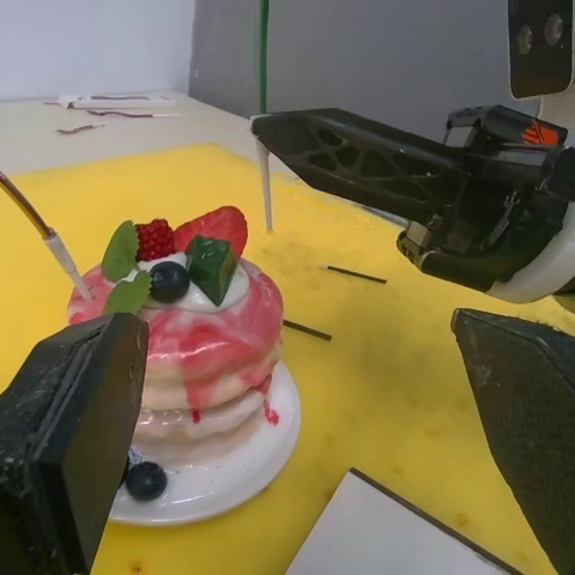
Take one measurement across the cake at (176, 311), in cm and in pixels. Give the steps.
Actual size: about 9.3 cm
Edges: (136, 226), (238, 444)
Size in pixels = sqrt((238 - 136)^2 + (444 - 226)^2) = 241 px
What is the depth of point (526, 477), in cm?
7.5
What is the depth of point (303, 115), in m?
0.16
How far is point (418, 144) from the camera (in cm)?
15.9
